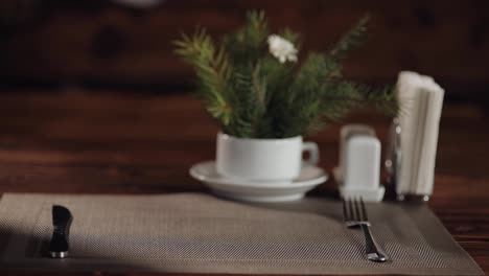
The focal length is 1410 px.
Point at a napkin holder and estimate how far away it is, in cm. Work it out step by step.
Location: (396, 164)
Opposite edges: (392, 120), (406, 201)
Size in pixels = sqrt((406 - 392)^2 + (201 - 120)^2) = 82 px
Real size ≈ 9.3 cm
Depth = focal length * real size / size in pixels = 1410 * 9.3 / 82 = 159.9 cm
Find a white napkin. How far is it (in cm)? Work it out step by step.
Location: (418, 132)
Opposite edges: (417, 193), (419, 74)
Size in pixels = sqrt((419 - 417)^2 + (193 - 74)^2) = 119 px
Real size ≈ 13.4 cm
Depth = focal length * real size / size in pixels = 1410 * 13.4 / 119 = 158.8 cm
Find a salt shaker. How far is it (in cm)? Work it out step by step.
Location: (361, 165)
Opposite edges: (357, 128), (364, 200)
Size in pixels = sqrt((364 - 357)^2 + (200 - 128)^2) = 72 px
Real size ≈ 8.1 cm
Depth = focal length * real size / size in pixels = 1410 * 8.1 / 72 = 158.6 cm
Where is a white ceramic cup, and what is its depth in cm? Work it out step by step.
Location: (263, 158)
Opposite edges: (216, 158), (318, 158)
Size in pixels = 318 - 216 = 102 px
Real size ≈ 11.2 cm
Depth = focal length * real size / size in pixels = 1410 * 11.2 / 102 = 154.8 cm
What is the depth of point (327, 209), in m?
1.542
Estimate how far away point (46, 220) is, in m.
1.455
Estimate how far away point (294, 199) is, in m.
1.580
